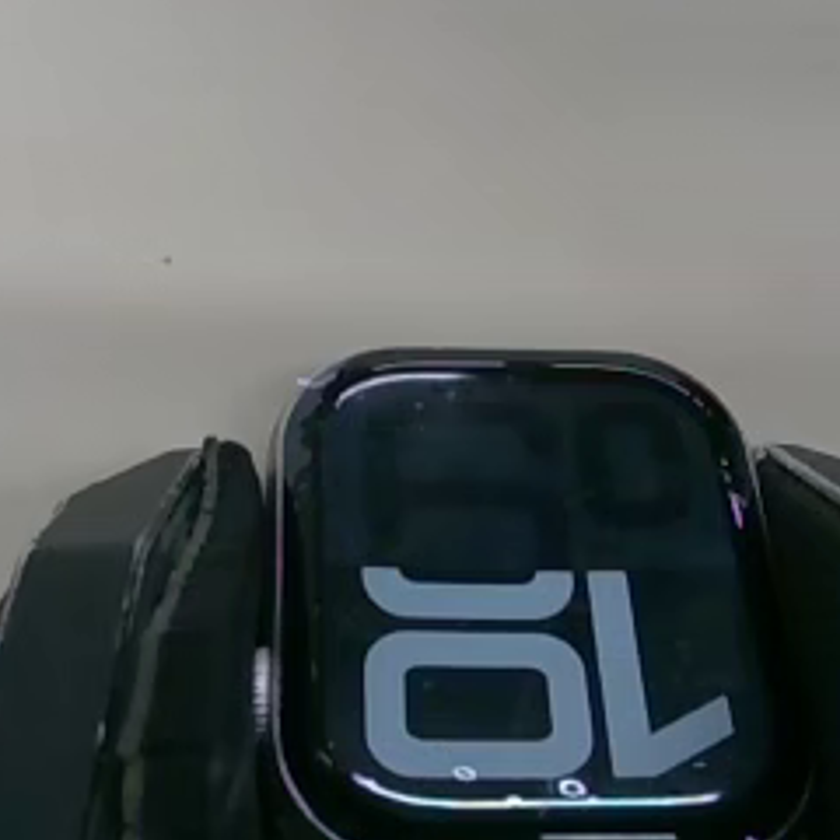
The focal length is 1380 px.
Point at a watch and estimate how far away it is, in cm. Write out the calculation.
Pixel: (540, 754)
Edges: (281, 796), (803, 796)
Span in pixels = 803 − 281 = 522 px
Real span ≈ 3.2 cm
Depth = focal length × real span / span in pixels = 1380 × 3.2 / 522 = 8.5 cm
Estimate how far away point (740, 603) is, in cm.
8.8
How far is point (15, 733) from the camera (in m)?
0.06
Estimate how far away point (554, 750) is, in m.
0.08
